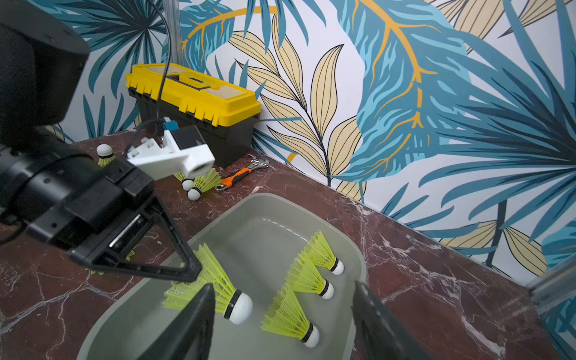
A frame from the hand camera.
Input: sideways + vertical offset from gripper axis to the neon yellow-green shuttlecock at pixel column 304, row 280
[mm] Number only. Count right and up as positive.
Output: [33, -191]
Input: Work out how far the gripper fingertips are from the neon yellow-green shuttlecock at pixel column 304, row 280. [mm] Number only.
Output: 249
